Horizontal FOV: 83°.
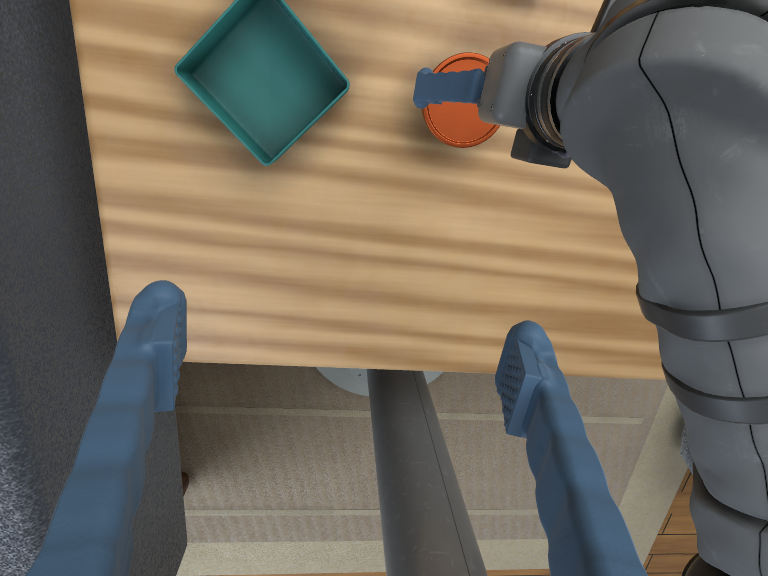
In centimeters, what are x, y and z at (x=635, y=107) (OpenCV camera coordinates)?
(10.1, -7.3, 17.4)

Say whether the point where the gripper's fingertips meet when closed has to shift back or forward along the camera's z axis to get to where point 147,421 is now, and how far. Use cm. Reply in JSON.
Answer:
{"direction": "back", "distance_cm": 6.3}

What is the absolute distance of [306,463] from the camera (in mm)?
1613

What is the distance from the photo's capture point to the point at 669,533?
6.524ft

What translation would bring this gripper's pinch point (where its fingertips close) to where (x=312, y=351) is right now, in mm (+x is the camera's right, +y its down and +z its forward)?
(-99, 80, 501)

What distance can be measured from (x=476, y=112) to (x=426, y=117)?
0.061 meters

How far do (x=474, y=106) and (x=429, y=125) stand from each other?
0.058 meters

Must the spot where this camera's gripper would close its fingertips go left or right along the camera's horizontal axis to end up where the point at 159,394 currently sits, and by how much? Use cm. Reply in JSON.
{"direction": "left", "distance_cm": 5.6}

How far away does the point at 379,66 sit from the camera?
53.6 centimetres

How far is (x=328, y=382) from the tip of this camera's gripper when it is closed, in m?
1.361

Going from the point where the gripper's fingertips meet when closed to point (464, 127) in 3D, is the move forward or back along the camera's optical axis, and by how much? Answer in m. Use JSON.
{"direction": "forward", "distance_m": 0.348}

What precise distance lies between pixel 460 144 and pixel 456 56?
0.096 metres

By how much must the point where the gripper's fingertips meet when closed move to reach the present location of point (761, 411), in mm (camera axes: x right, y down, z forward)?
(190, 38, 26)

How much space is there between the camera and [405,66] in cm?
53.9

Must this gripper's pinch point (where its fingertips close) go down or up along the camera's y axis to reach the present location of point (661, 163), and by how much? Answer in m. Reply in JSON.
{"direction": "up", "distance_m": 0.071}

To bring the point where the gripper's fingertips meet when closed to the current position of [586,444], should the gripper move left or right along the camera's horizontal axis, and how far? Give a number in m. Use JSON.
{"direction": "right", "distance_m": 0.068}

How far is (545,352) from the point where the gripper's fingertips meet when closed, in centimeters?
7.5

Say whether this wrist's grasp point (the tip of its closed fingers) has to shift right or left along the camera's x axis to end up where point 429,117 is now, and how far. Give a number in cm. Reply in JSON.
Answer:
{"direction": "right", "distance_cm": 6.7}

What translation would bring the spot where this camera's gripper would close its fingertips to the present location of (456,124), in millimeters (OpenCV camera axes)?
(101, -217, 346)

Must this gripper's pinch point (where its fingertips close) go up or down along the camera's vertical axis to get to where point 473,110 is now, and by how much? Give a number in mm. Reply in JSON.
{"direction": "up", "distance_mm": 233}
